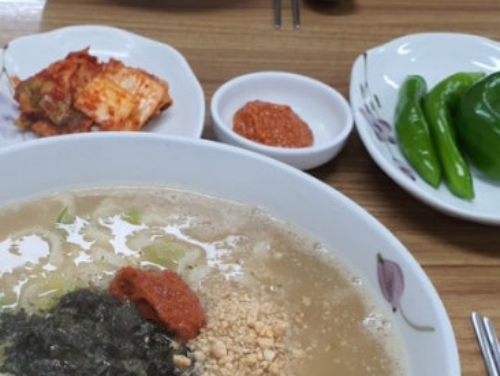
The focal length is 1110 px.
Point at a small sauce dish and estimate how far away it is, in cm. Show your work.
Pixel: (295, 97)
Edges: (211, 99), (351, 129)
Size in pixels = sqrt((351 - 211)**2 + (129 - 99)**2) = 143 px
Physical size ~ 7.4 cm
Distance from the camera = focal length * physical size / size in pixels = 1110 * 7.4 / 143 = 57.4 cm
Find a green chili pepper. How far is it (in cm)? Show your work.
Pixel: (446, 133)
Edges: (447, 77), (455, 194)
Size in pixels = sqrt((455 - 447)**2 + (194 - 77)**2) = 117 px
Physical size ~ 5.8 cm
Distance from the camera = focal length * physical size / size in pixels = 1110 * 5.8 / 117 = 55.0 cm
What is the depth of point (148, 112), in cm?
54.7
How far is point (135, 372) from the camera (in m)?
0.405
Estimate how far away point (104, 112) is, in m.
0.538
